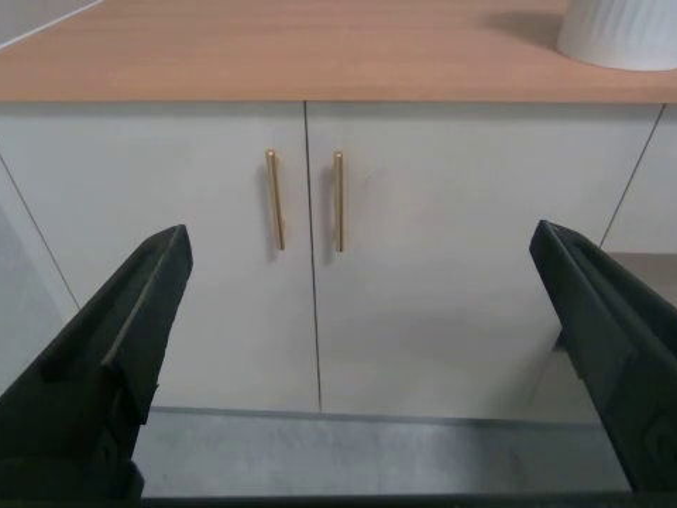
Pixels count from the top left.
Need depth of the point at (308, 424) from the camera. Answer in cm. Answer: 107.1 cm.
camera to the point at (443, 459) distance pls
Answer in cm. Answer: 100.9 cm.
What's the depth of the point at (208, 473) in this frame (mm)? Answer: 984 mm.
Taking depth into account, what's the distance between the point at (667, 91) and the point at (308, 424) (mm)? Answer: 914 mm.
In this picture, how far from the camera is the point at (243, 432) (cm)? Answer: 105.4 cm.
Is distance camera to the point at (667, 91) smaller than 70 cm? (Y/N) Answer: Y.
